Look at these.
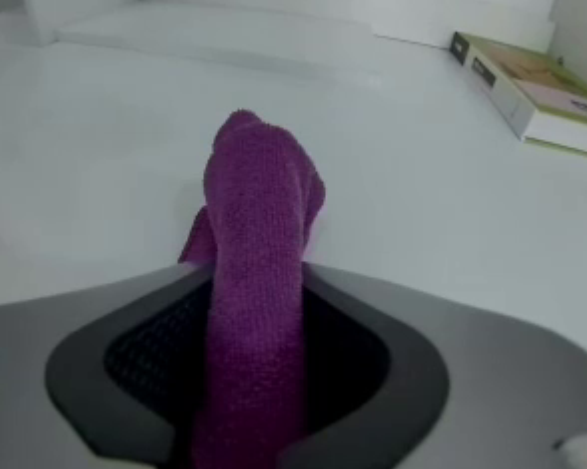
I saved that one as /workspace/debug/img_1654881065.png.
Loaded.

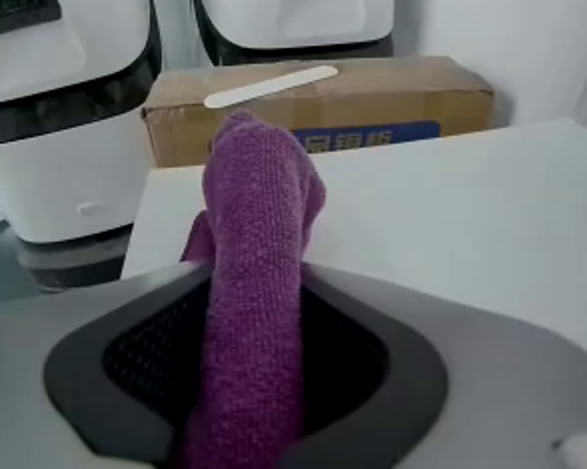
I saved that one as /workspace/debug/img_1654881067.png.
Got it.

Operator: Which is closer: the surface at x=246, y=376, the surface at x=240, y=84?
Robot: surface at x=246, y=376
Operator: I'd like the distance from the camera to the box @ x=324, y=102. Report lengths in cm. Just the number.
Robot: 41.6
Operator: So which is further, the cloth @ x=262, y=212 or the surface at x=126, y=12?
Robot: surface at x=126, y=12
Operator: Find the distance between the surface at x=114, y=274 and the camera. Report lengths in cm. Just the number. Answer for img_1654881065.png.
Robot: 12.6
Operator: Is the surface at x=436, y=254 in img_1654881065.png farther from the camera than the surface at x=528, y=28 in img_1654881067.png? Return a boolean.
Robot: False
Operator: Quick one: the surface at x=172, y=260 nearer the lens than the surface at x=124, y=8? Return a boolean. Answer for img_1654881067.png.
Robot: True
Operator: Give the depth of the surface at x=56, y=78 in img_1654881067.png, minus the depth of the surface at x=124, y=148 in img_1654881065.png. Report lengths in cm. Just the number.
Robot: 26.9
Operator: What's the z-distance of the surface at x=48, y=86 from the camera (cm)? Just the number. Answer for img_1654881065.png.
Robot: 20.1
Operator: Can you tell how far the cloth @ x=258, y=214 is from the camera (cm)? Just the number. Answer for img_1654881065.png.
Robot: 9.0
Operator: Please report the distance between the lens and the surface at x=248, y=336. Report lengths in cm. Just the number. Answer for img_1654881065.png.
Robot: 8.5
